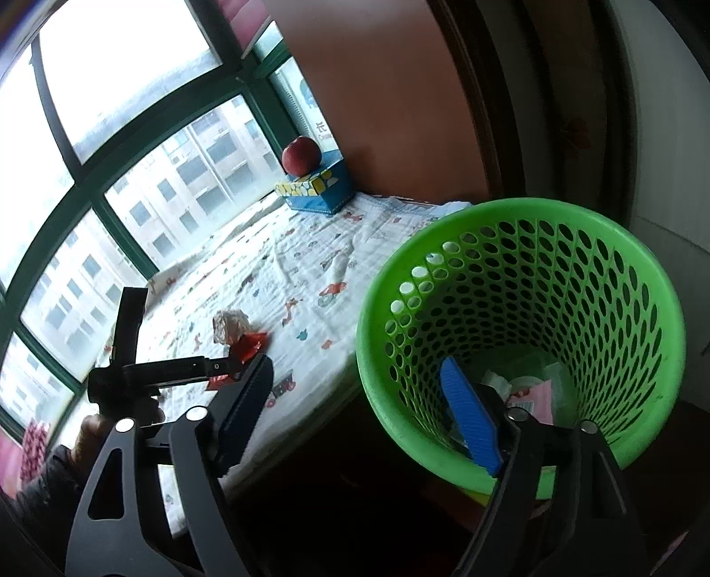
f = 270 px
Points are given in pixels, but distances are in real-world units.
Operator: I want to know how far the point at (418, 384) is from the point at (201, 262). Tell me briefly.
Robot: Around 29.5 inches, point to point.
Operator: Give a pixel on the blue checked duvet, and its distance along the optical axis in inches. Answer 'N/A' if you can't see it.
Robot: N/A
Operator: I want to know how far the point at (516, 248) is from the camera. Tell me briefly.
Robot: Roughly 10.7 inches from the viewpoint.
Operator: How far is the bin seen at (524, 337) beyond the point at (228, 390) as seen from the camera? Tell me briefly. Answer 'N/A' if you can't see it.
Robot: 10.2 inches more distance.
